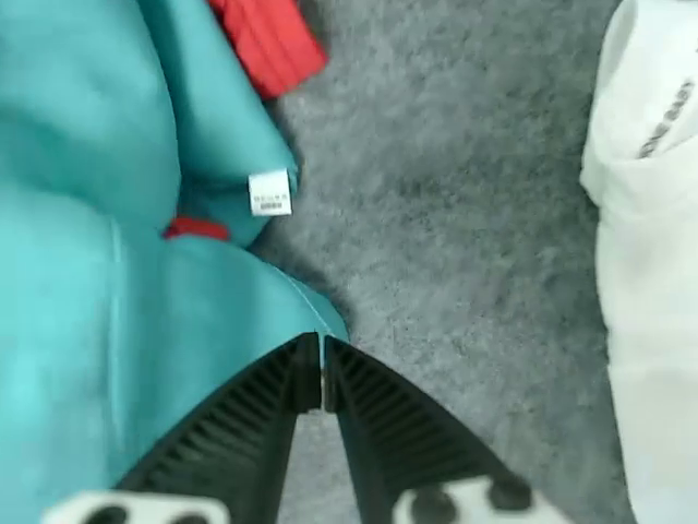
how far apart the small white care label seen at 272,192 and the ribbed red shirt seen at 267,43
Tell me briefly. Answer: approx 4.8 cm
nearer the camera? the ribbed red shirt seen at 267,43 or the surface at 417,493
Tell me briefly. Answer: the surface at 417,493
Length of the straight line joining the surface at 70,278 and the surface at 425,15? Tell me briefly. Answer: Roughly 14.2 cm.
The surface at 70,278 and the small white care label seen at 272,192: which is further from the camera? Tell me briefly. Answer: The small white care label seen at 272,192 sits farther back.
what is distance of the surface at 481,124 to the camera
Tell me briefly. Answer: Maybe 17.6 cm.
